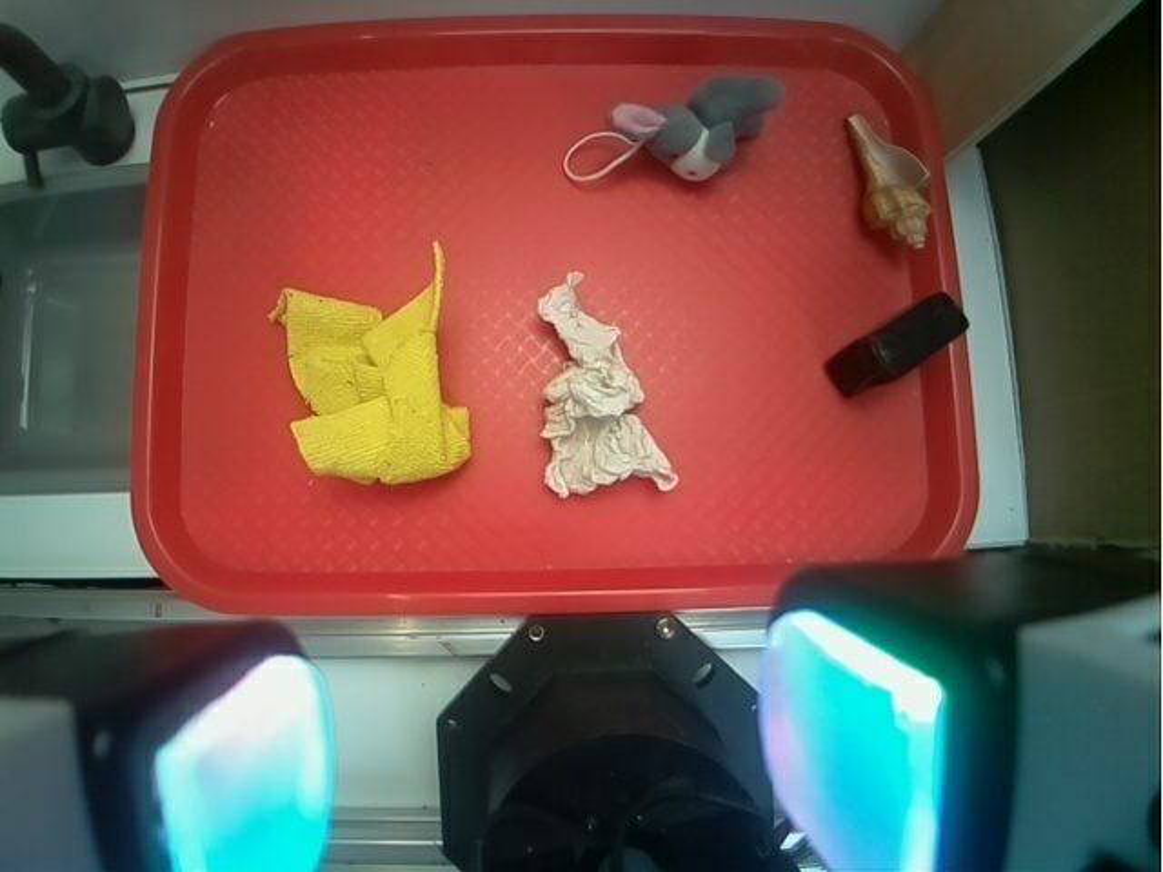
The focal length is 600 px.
Q1. 4 cm of clearance, enough for the small dark block near [898, 344]? Write 1 for yes and 0 for no.
A1. 1

Q2. How much length does the small dark block near [898, 344] have? No need to be exact.
A2. Approximately 6 cm.

